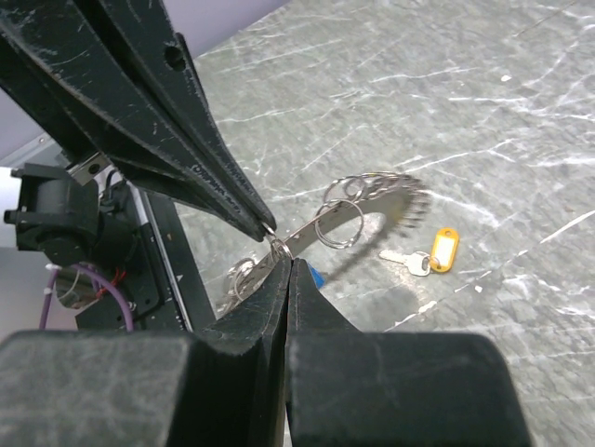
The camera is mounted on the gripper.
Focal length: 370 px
[INFO] sensor-to-point at (286, 115) distance: 19.4 inches
[INFO] sensor-to-point at (393, 99) distance: 18.1 inches
[INFO] sensor-to-point at (547, 320) distance: 12.9 inches
[INFO] sensor-to-point at (524, 175) distance: 15.0 inches
[INFO] sensor-to-point at (478, 93) distance: 17.0 inches
